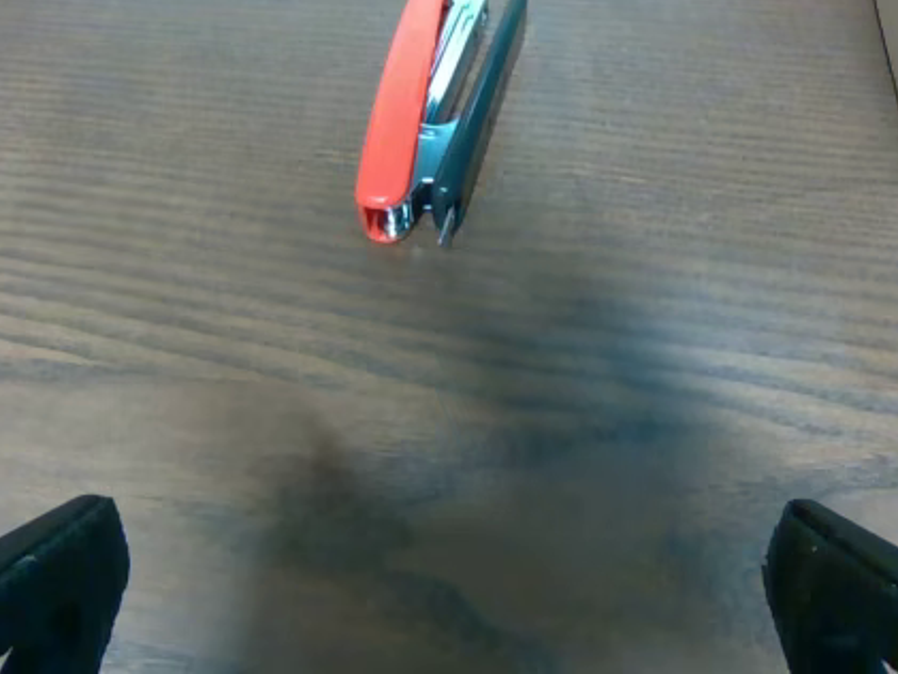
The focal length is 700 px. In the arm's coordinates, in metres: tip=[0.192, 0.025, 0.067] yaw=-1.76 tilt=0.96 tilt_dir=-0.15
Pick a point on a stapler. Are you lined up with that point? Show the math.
Stapler: pixel (423, 141)
Where the gripper would land if lowered straight down: (451, 593)
Error right in the image ≈ -0.009 m
Error up in the image ≈ 0.120 m
Image right, in the arm's axes = (cos(yaw), sin(yaw)) = (cos(-1.76), sin(-1.76)) = (-0.188, -0.982)
Image up, in the arm's axes = (-sin(yaw), cos(yaw)) = (0.982, -0.188)
Move = error right · image right + error up · image up = -0.009 · (-0.188, -0.982) + 0.120 · (0.982, -0.188) = (0.120, -0.014) m
Goal = tip + move = (0.192, 0.025) + (0.120, -0.014) = (0.312, 0.011) m
Length of the move = √(0.120² + (-0.014)²) = 0.121 m
Lined up (within 0.02 m)? 0.121 ≥ 0.02, so no
